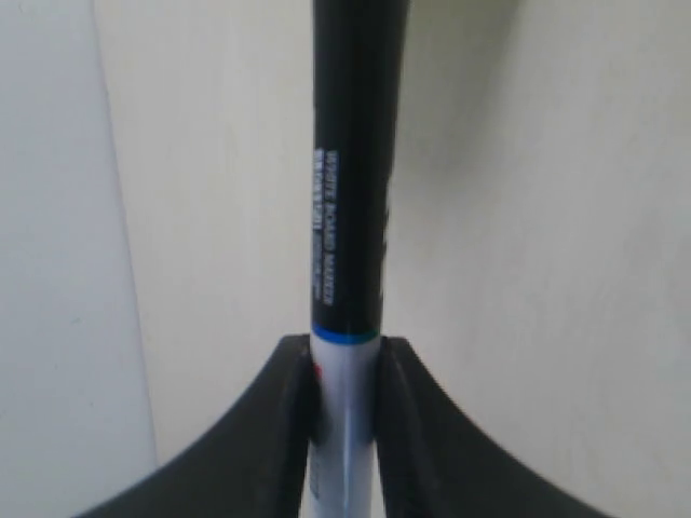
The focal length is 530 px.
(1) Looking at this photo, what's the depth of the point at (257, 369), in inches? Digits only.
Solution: 11.5
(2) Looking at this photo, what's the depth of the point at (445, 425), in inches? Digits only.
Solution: 3.2
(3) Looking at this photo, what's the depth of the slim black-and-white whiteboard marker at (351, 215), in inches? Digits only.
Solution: 3.4
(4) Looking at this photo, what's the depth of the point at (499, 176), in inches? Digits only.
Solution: 6.0
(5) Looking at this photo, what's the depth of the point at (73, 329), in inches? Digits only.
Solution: 15.3
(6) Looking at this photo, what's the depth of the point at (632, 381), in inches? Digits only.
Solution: 5.4
